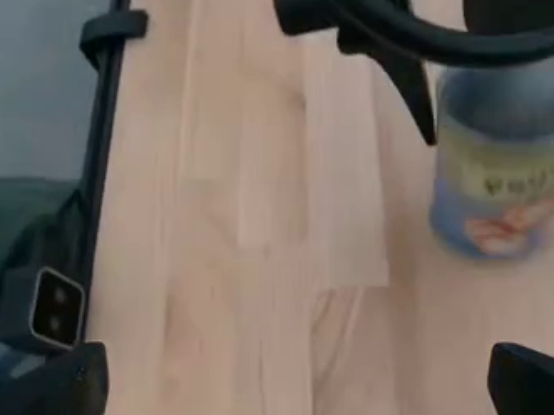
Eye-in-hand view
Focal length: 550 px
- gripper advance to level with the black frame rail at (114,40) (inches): 15.7
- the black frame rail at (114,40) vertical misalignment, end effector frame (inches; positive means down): -3.0
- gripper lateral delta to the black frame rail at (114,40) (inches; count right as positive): -5.2
